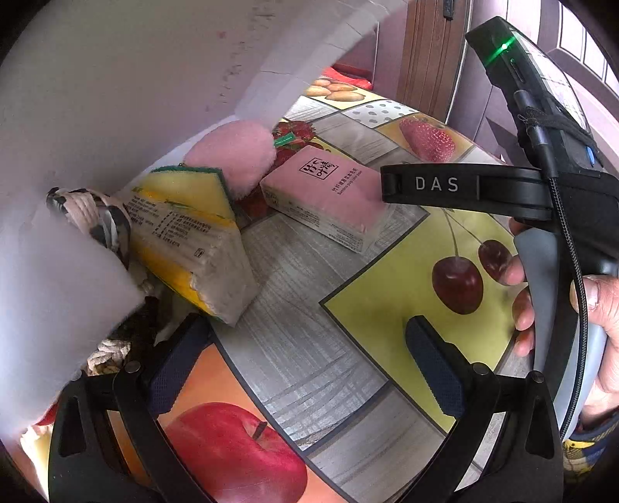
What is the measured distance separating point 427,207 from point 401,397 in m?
0.130

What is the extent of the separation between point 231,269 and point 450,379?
9.2 cm

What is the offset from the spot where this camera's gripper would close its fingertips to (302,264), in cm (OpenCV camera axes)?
(-0.2, -2.9, 0.2)

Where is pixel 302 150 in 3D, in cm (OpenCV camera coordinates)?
(-0.2, -6.8, 14.8)

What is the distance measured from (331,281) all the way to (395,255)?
0.141 ft

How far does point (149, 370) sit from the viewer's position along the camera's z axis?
0.062 m

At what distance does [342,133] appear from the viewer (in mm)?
208

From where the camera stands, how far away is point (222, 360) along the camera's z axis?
0.102 m

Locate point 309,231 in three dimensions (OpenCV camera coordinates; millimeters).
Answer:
(2, -13, 145)

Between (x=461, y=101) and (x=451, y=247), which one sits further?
(x=461, y=101)

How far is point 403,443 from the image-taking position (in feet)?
0.252

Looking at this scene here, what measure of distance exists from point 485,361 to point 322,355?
94 mm

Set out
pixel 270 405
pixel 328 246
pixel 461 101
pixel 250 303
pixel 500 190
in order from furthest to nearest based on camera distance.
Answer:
pixel 461 101 → pixel 328 246 → pixel 250 303 → pixel 270 405 → pixel 500 190

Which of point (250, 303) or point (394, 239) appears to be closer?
point (250, 303)

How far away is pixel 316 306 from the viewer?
118 millimetres

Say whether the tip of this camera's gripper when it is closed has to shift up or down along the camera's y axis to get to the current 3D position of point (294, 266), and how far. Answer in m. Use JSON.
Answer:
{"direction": "up", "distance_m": 0.028}

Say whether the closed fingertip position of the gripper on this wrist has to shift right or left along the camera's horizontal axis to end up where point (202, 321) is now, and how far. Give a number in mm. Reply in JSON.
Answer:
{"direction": "left", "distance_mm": 49}

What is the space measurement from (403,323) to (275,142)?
0.601 feet

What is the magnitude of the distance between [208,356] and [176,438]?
4.9 cm

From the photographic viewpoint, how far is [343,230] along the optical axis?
12.4cm

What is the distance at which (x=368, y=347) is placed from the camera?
10.6 cm

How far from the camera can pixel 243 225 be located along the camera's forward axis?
0.148 m

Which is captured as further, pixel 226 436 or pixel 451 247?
pixel 451 247

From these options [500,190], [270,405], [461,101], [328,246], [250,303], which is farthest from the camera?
[461,101]

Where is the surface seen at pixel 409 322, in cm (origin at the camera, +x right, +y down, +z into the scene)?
(5.0, 3.4, 10.5)

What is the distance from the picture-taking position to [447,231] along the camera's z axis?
0.476 feet

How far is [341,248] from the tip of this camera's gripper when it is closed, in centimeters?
4.4
